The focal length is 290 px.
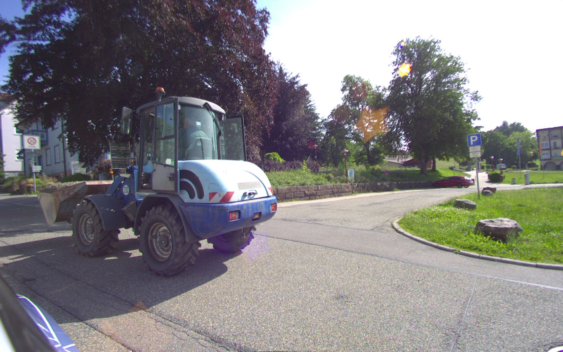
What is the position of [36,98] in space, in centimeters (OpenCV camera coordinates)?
(-1082, -336, 1314)

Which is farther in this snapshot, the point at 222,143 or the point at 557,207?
the point at 557,207

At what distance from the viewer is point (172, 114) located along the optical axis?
4.35m

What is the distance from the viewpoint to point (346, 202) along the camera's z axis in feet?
51.7

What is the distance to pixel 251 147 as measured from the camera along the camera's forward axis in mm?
5458

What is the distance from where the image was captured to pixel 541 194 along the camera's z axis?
13649 millimetres

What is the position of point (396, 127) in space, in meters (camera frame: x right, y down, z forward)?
(17.02, -6.54, 41.57)

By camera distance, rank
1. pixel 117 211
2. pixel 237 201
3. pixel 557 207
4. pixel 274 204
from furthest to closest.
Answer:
1. pixel 557 207
2. pixel 117 211
3. pixel 274 204
4. pixel 237 201

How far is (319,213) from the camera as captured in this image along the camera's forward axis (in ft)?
35.1

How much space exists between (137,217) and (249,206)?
2520 millimetres

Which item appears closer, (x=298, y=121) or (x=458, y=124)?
(x=458, y=124)

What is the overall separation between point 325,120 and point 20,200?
62.2 m

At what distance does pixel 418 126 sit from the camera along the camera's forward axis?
128 ft

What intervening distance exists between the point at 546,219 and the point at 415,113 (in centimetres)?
3211

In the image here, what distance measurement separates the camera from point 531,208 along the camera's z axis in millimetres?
8949

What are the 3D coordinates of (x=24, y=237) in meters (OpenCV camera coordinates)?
(-6.08, 1.45, 7.03)

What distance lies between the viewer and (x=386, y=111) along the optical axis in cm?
3976

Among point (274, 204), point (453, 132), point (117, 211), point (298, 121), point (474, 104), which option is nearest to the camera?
point (274, 204)

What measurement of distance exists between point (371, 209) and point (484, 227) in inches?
203

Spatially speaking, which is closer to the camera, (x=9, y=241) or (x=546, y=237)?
(x=546, y=237)

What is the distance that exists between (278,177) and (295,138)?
185 ft

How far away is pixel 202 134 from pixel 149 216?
6.05ft

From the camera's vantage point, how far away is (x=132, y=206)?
17.5 feet
